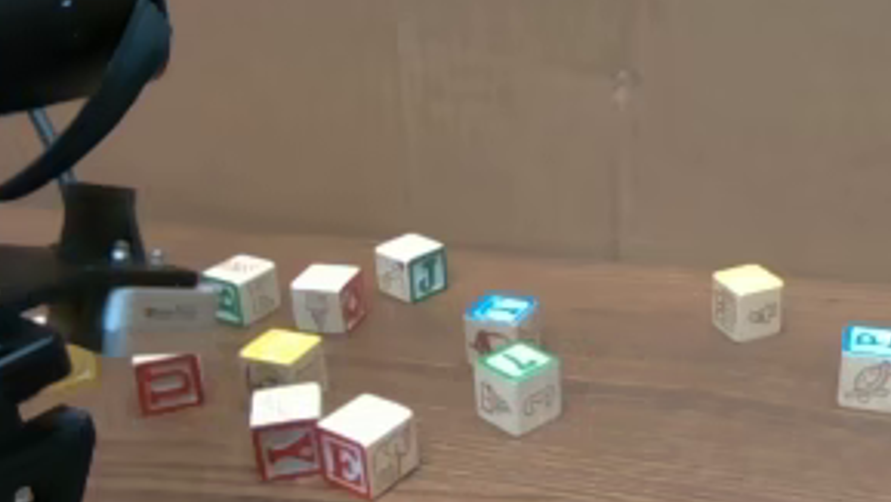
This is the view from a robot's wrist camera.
### From this photo, how wide is the lettered cube at (371, 454)?
Roughly 1.6 inches

### What is the distance between the camera and the red-marked white cube at (282, 404)?
Roughly 17.2 inches

### How far away from the viewer does the lettered cube at (371, 454) sit?
Roughly 16.4 inches

